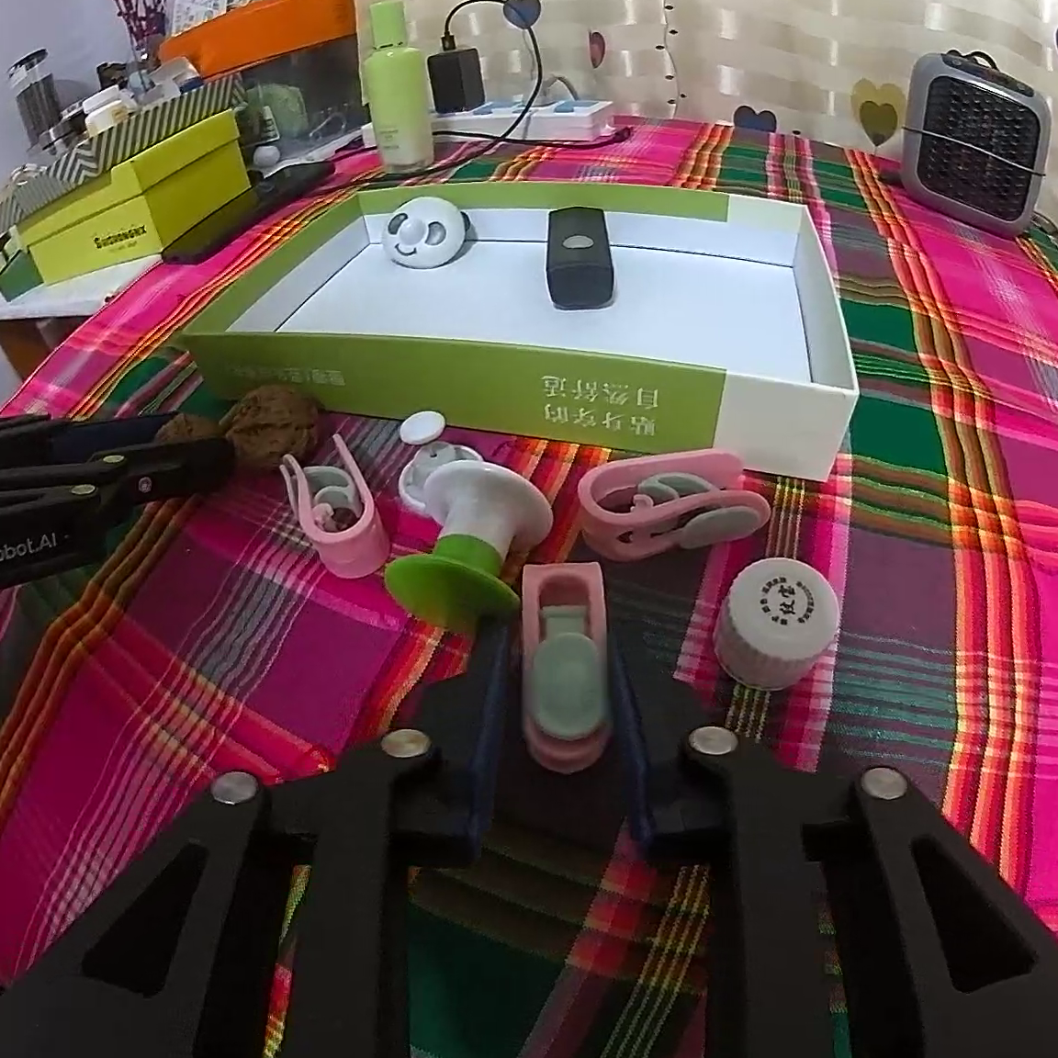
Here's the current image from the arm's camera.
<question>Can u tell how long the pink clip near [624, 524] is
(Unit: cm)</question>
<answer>4.1 cm</answer>
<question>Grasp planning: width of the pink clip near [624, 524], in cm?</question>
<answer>2.5 cm</answer>
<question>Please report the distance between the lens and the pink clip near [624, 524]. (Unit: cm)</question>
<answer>13.7 cm</answer>
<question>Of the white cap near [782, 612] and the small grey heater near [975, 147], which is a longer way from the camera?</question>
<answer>the small grey heater</answer>
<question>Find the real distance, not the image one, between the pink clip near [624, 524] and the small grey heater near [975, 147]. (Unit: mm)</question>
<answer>410 mm</answer>
